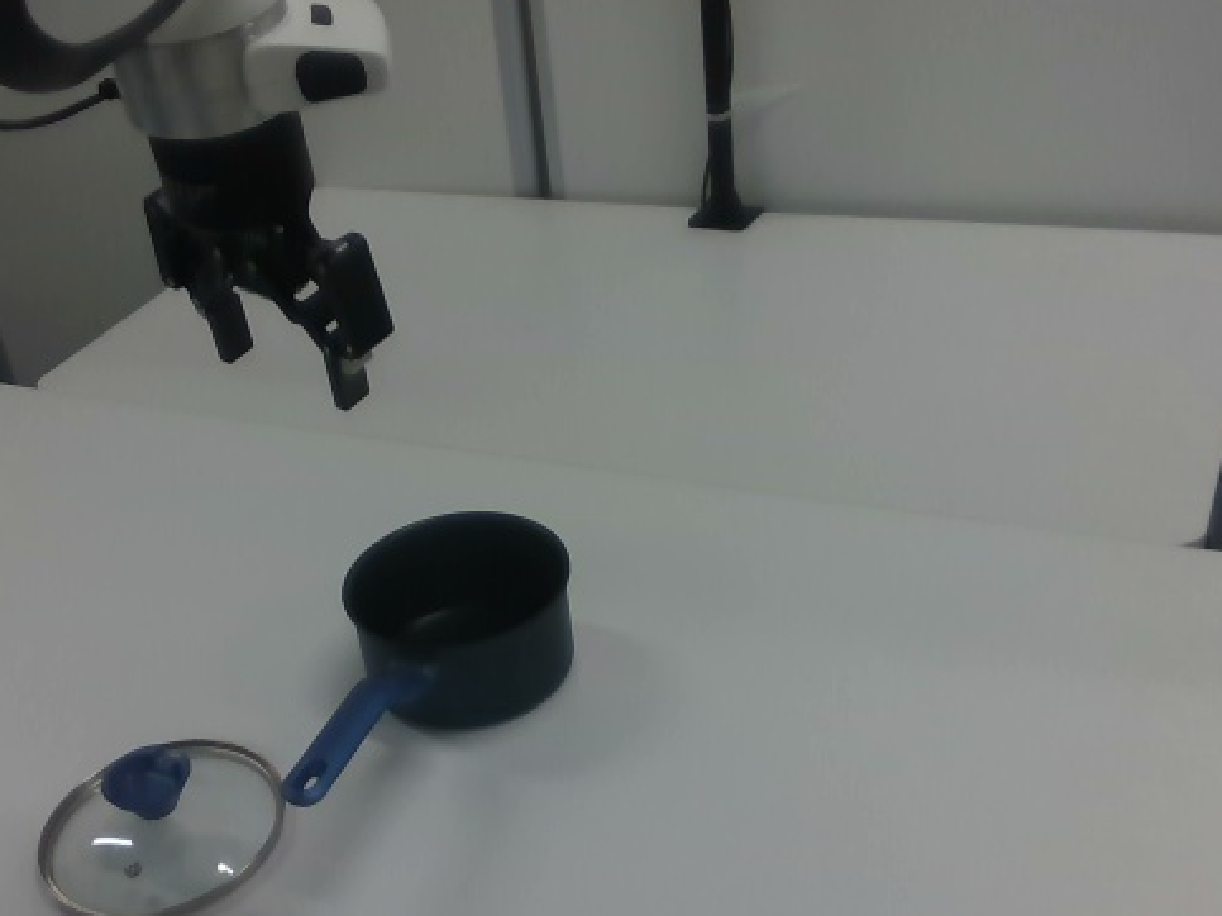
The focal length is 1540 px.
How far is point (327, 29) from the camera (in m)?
0.715
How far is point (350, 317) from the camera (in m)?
0.773
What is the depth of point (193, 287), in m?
0.847
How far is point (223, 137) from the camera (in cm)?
74.8
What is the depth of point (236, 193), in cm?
74.4
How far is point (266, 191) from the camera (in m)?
0.749
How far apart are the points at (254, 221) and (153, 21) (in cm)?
12.5
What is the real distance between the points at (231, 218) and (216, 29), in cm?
9.6
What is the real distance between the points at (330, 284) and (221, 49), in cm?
12.6
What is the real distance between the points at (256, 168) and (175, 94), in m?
0.054
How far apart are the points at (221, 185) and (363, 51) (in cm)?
9.5
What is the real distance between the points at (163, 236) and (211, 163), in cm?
11.3
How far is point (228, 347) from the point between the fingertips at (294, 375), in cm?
4.5
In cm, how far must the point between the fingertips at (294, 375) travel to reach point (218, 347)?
4.9
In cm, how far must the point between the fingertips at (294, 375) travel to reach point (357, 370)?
6.1
